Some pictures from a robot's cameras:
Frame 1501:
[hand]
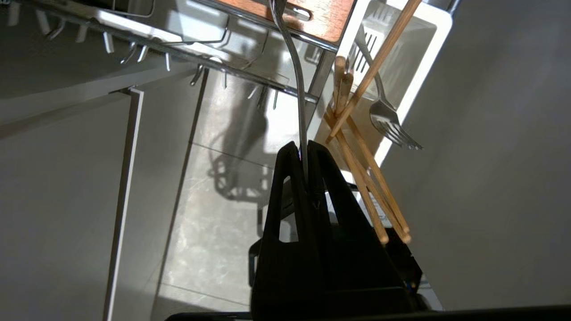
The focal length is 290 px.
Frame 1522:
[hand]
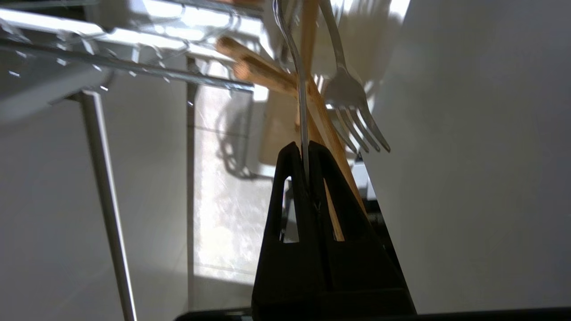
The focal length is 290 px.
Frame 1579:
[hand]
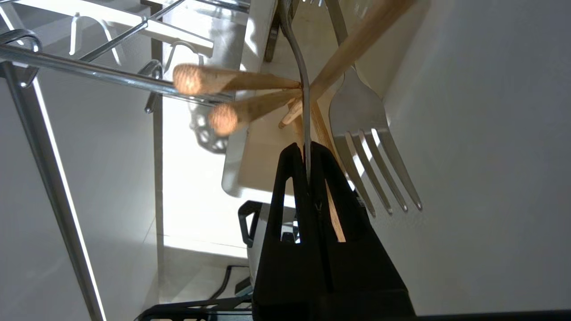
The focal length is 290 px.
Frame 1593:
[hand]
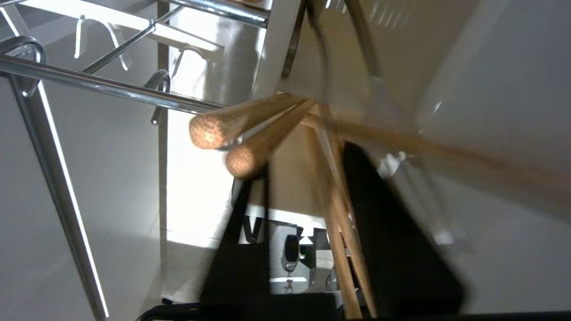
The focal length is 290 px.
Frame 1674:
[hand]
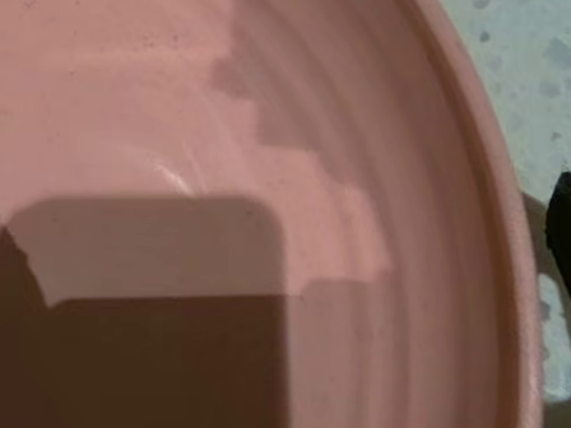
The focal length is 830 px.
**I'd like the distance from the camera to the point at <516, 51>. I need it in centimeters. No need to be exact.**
15

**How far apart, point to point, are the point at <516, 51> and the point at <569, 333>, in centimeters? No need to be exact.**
5

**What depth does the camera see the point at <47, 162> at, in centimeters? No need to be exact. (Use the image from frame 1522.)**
34

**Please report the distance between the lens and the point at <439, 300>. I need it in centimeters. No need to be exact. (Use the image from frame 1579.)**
18

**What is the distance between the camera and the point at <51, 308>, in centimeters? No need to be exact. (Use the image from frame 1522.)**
39

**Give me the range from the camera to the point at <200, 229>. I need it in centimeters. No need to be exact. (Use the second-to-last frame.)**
124

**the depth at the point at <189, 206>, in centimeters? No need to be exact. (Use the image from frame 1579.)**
117

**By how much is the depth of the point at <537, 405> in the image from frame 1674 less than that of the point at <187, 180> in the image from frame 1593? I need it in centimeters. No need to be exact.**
97

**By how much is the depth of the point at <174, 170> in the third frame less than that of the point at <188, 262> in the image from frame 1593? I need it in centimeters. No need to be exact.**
33

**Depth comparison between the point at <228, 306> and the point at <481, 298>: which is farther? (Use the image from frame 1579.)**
point at <228, 306>

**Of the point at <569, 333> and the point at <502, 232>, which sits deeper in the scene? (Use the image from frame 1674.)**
point at <569, 333>

